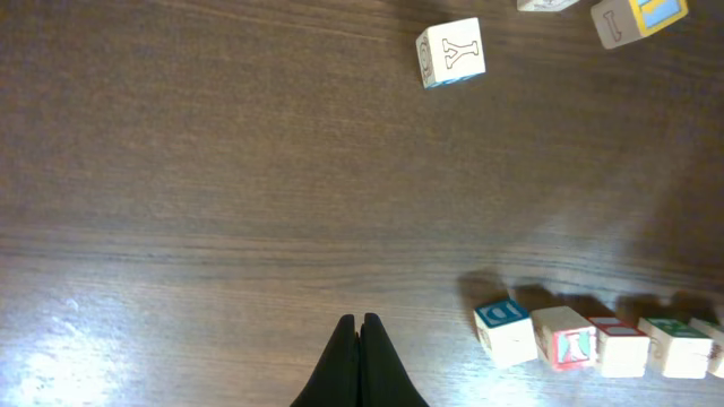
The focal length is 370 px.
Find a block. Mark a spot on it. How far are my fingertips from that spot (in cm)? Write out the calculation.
Where the fingertips would meet: at (359, 333), depth: about 9.5 cm
Block: at (450, 57), depth: about 20.8 cm
Forward = object depth - fingertip depth = 20.8 - 9.5 = 11.3 cm
Right of the fingertips: about 5.1 cm
Down from the fingertips: about -11.7 cm
Straight-line distance = sqrt(forward^2 + right^2 + down^2) = sqrt(11.3^2 + 5.1^2 + (-11.7)^2) = 17.0 cm
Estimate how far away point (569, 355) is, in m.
0.247
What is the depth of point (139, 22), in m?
0.223
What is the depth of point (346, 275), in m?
0.259
